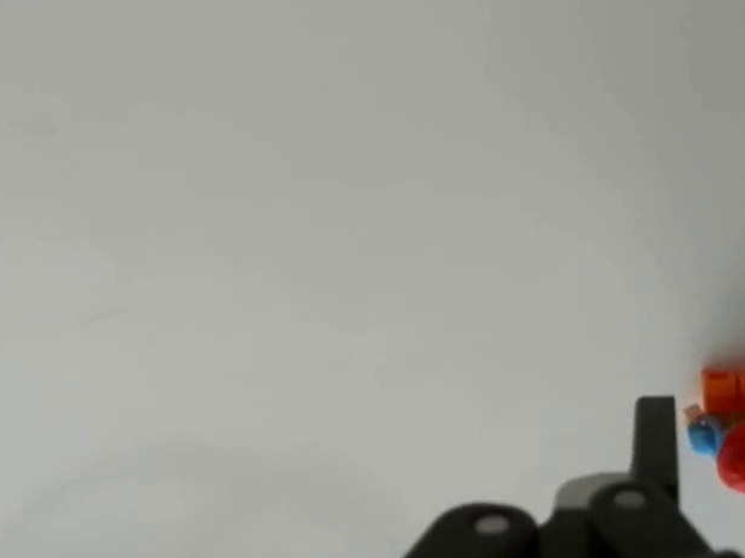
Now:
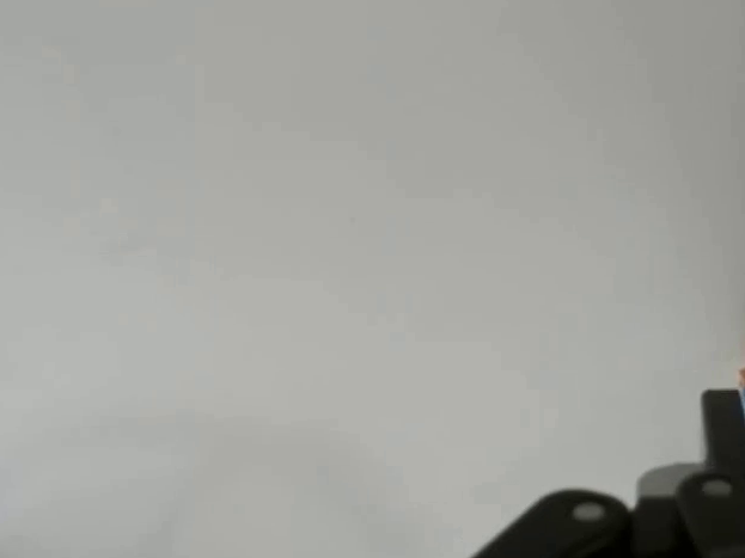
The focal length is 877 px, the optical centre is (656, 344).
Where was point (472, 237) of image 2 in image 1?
[430, 290]
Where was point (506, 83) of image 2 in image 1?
[454, 146]
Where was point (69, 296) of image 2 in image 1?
[54, 361]
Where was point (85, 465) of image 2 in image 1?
[74, 519]
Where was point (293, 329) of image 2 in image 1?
[266, 383]
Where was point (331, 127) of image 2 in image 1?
[293, 194]
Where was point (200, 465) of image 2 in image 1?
[183, 515]
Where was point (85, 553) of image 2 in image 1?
out of view
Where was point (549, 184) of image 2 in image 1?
[499, 238]
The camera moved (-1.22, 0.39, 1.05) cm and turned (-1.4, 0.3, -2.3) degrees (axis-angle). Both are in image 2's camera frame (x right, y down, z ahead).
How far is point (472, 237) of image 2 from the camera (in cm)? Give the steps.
Match in image 1: (430, 290)
Lens distortion: small
Corrected for the turn = (430, 290) rotated by (1.4, -0.3, 2.3) degrees = (427, 259)
Parallax in x = 427 - 472 = -45 px
Pixels from centre = 427 - 656 = -229 px
Depth = (focal length * move right - pixels from centre * move ahead) / parallax = (877 * (-1.22) - (-229) * 1.05) / (-45) = (-1069.94 - (-240.45)) / (-45) = -829.49 / (-45) = 18.4 cm
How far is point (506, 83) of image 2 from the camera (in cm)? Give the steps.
Match in image 1: (454, 146)
Lens distortion: small
Corrected for the turn = (454, 146) rotated by (1.4, -0.3, 2.3) degrees = (457, 115)
Parallax in x = 457 - 506 = -49 px
Pixels from centre = 457 - 656 = -199 px
Depth = (focal length * move right - pixels from centre * move ahead) / parallax = (877 * (-1.22) - (-199) * 1.05) / (-49) = (-1069.94 - (-208.95)) / (-49) = -860.99 / (-49) = 17.6 cm
